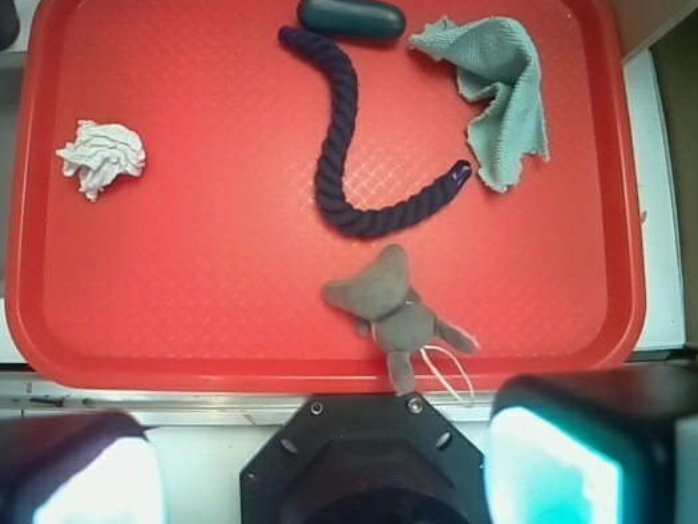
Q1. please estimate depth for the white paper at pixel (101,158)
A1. 251 millimetres

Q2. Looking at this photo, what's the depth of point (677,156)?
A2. 296 millimetres

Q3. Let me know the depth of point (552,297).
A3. 283 millimetres

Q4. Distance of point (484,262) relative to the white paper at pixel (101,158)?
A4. 243 millimetres

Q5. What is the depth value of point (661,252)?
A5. 296 millimetres

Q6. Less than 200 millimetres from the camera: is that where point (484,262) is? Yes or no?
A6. no

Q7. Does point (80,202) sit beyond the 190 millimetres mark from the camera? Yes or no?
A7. yes

